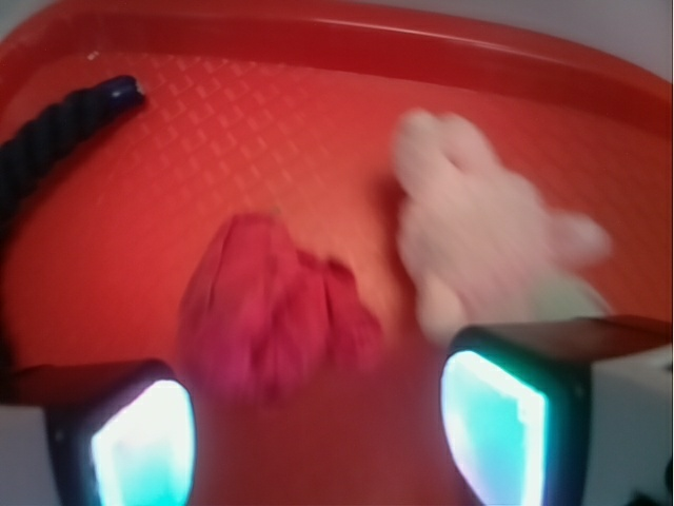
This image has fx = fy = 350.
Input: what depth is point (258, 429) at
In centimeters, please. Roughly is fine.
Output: 11 centimeters
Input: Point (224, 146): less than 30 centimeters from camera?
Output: Yep
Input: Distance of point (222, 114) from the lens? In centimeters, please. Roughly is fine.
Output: 13 centimeters
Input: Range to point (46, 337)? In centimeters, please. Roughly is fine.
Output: 11 centimeters
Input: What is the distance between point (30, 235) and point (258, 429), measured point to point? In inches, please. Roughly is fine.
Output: 4 inches
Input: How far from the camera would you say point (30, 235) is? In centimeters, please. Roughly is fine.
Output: 12 centimeters
